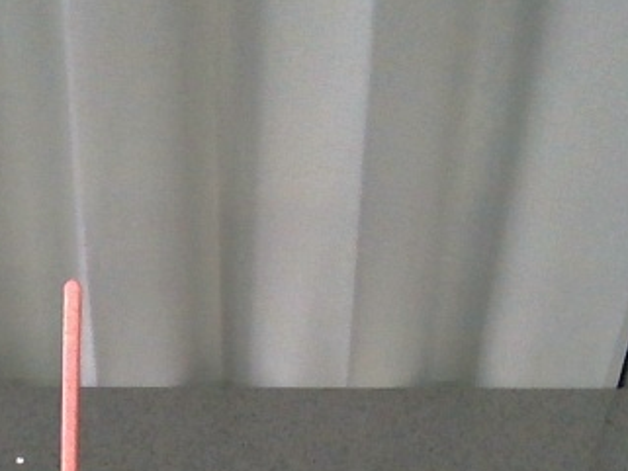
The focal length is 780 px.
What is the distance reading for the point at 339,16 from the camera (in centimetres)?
53.9

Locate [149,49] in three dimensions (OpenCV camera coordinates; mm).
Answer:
(-110, -123, 527)

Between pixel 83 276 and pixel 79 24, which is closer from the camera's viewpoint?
pixel 79 24

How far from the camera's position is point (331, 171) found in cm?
57.8

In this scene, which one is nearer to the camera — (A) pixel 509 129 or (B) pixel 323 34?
(B) pixel 323 34

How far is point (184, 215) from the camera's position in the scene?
59.1cm

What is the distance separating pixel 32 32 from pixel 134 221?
15.1cm

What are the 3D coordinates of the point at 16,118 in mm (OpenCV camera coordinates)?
(-225, -90, 579)

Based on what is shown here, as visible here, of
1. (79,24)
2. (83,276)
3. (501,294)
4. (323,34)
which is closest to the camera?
(79,24)

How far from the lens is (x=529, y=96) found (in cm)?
59.6

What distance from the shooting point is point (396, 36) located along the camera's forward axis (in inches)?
21.62

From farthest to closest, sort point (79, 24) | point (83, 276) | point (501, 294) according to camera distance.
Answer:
1. point (501, 294)
2. point (83, 276)
3. point (79, 24)

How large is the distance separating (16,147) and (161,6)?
165 mm

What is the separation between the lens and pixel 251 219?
61.1cm

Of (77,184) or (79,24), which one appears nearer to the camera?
(79,24)

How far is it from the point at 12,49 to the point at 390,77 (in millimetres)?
268

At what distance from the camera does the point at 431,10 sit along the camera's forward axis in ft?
1.816

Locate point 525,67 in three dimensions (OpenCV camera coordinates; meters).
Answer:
(0.145, -0.116, 0.590)

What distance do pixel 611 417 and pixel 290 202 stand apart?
30.8cm

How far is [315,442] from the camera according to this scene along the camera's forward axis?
58.1 cm

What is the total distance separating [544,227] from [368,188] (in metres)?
0.147

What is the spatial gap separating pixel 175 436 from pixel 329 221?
201 mm

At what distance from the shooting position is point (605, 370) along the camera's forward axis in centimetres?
69.1
